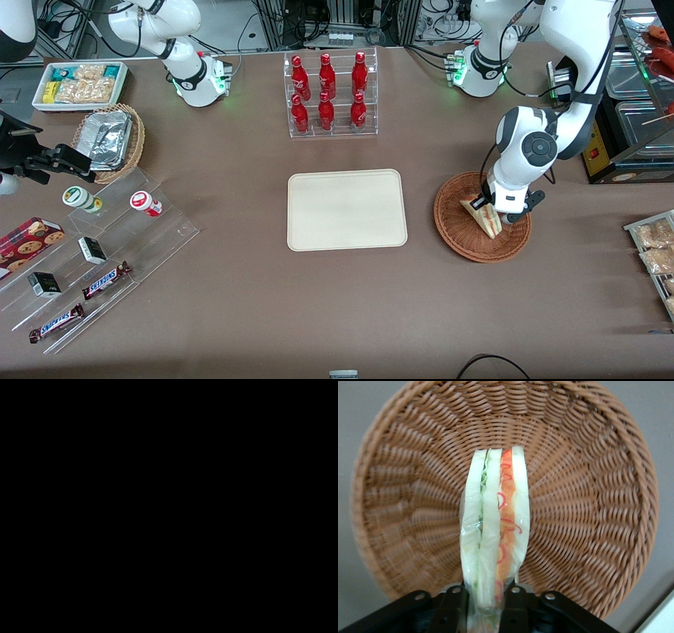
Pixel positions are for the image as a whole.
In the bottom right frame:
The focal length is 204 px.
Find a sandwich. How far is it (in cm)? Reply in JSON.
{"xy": [495, 523], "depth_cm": 14.7}
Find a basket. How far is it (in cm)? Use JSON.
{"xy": [590, 486], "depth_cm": 22.5}
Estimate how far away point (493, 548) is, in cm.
14.0
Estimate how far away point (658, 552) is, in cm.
24.8
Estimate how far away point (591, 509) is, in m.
0.228
